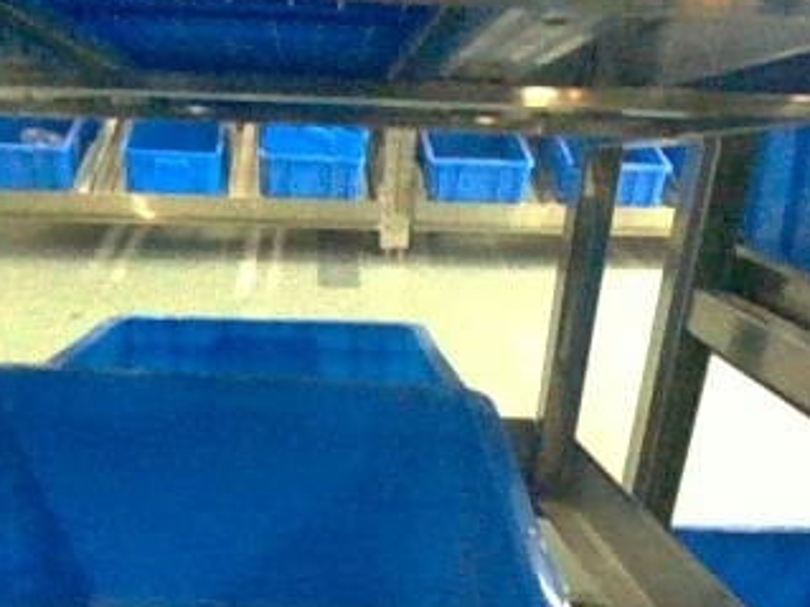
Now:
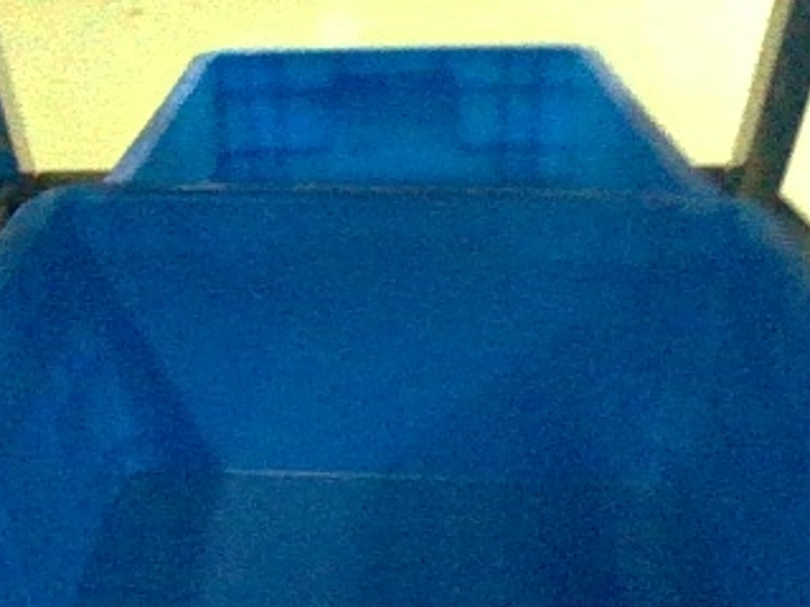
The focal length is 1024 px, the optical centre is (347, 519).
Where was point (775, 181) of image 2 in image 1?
[571, 429]
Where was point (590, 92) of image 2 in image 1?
[416, 355]
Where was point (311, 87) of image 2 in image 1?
[200, 345]
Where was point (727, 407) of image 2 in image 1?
[464, 530]
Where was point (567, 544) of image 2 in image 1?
out of view
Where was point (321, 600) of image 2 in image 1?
out of view
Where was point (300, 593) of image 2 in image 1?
out of view
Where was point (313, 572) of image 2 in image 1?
out of view
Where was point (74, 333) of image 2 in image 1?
out of view
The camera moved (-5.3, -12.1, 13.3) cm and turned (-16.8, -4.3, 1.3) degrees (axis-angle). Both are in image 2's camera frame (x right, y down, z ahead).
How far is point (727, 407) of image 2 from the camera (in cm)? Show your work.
Match in image 1: (464, 530)
Lens distortion: small
Without the rotation = (464, 530) rotated by (16.8, 4.3, -1.3) degrees = (547, 216)
Disparity in y = 216 - 407 = -191 px
Pixels from centre = 216 - 519 = -303 px
Depth = (focal length · move down - pixels from centre · move ahead) / disparity = (1024 · (-12.1) - (-303) · 13.3) / (-191) = (-12390.4 - (-4029.9)) / (-191) = -8360.5 / (-191) = 43.8 cm
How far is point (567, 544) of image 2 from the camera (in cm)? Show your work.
Match in image 1: out of view, so can't triangulate
Depth ≈ 51.2 cm
